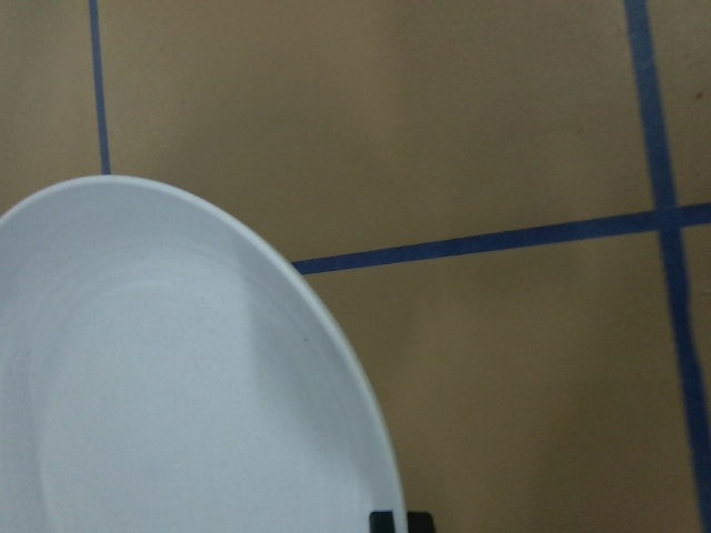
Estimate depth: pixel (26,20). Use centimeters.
46.3 centimeters
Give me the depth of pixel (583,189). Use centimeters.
25.9 centimeters
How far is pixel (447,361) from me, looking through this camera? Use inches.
11.5 inches
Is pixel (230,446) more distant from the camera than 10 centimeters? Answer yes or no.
yes
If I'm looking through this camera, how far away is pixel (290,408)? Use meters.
0.171 meters
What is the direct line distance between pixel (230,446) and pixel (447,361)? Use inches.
5.9 inches
